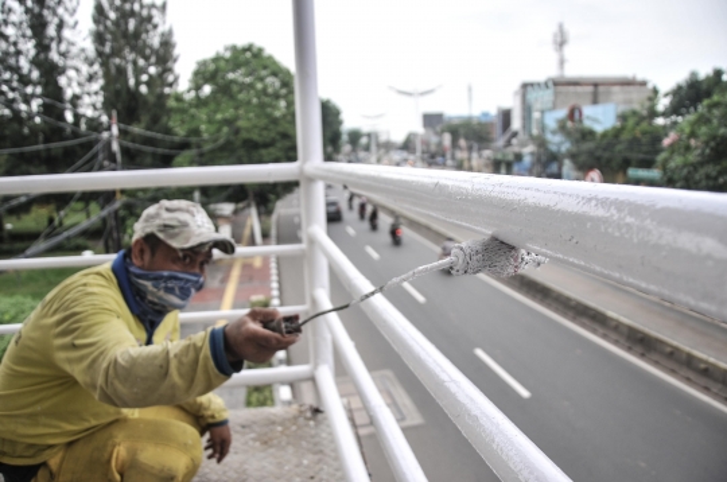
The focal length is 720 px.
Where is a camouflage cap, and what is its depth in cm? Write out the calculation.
Pixel: (181, 226)
Opposite edges: (142, 216), (233, 241)
Span in pixels = sqrt((233 - 142)^2 + (241 - 216)^2) = 94 px
Physical span: about 18.7 cm
Depth = focal length * physical span / span in pixels = 720 * 18.7 / 94 = 143.2 cm
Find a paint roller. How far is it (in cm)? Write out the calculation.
Pixel: (457, 264)
Opposite edges: (265, 326), (545, 259)
Span in pixels = sqrt((545 - 265)^2 + (326 - 259)^2) = 288 px
Physical span: about 38.8 cm
Depth = focal length * physical span / span in pixels = 720 * 38.8 / 288 = 97.0 cm
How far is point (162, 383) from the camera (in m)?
1.230
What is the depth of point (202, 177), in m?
1.648
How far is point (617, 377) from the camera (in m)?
1.246
